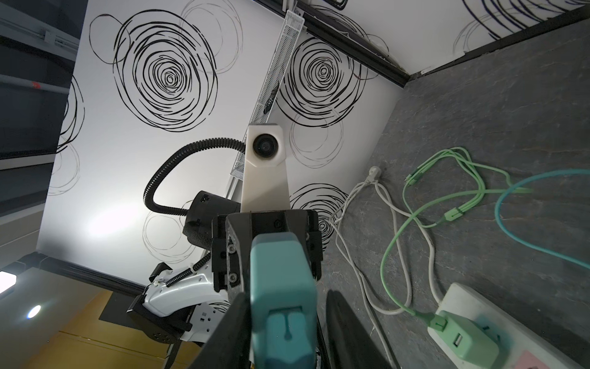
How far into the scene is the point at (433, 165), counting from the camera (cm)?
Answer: 42.1 cm.
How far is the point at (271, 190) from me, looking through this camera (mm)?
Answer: 191 mm.
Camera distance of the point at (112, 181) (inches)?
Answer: 27.1 in.
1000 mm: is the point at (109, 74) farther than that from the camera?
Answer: Nope.
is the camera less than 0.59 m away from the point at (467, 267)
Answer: Yep.
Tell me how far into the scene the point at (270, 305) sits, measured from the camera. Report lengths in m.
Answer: 0.075 m.
